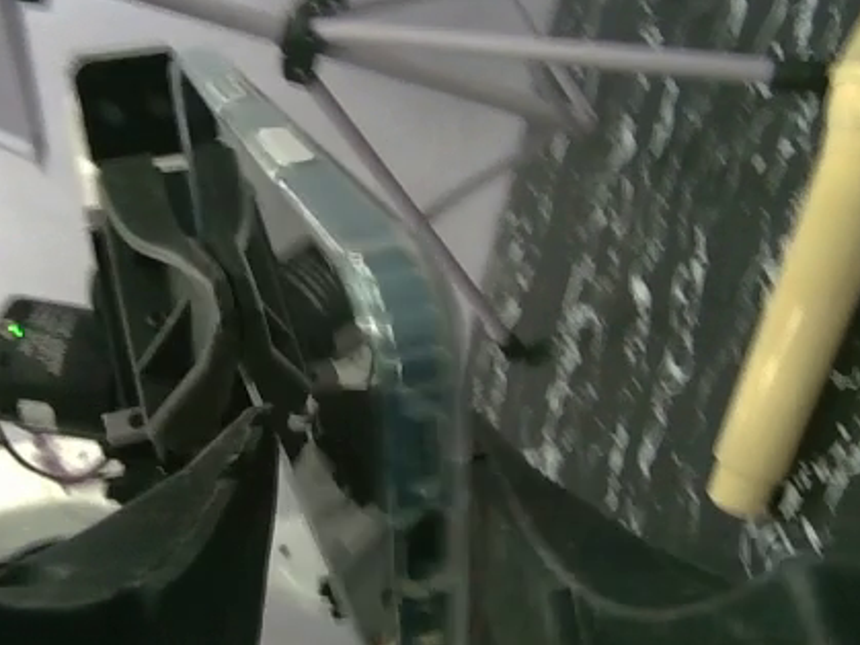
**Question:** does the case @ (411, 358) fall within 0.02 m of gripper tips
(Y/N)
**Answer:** N

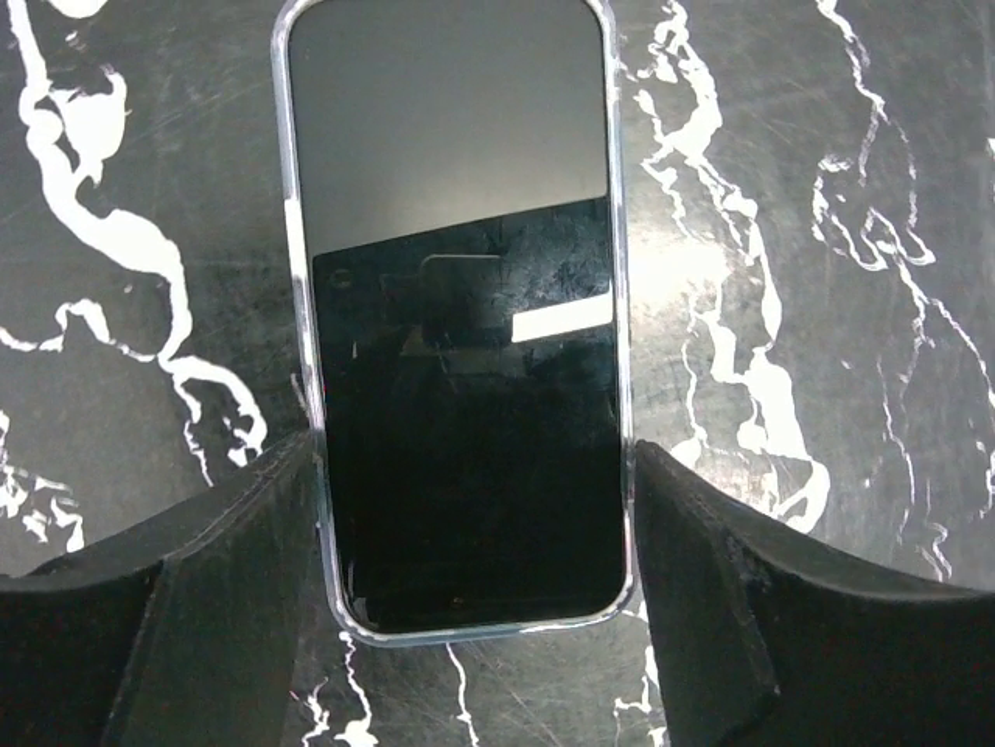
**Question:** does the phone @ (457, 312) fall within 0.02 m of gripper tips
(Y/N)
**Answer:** N

